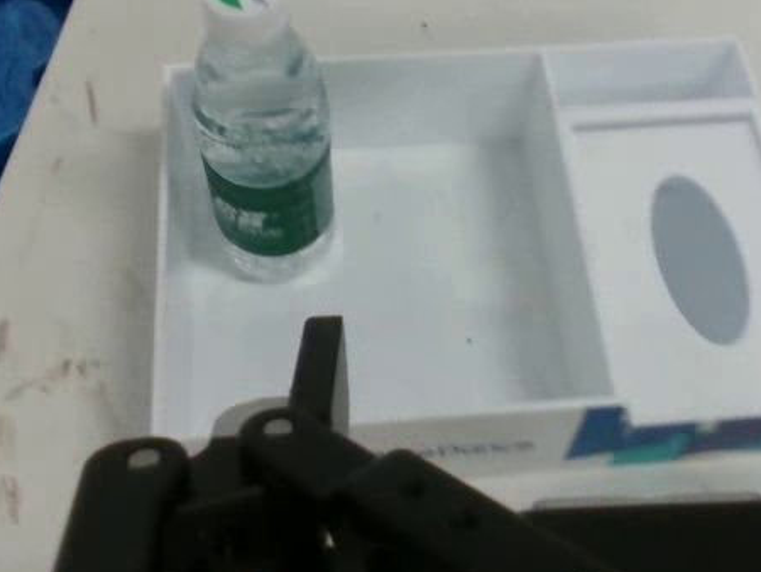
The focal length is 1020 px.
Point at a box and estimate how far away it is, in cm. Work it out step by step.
Pixel: (569, 271)
Opposite edges: (473, 53), (496, 470)
Apparent span = √((496 − 473)² + (470 − 53)²) = 418 px
Physical span ≈ 20.7 cm
Depth = focal length × physical span ÷ apparent span = 1020 × 20.7 ÷ 418 = 50.5 cm
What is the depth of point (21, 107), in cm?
62.7
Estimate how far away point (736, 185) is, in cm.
49.3
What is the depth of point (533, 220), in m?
0.56
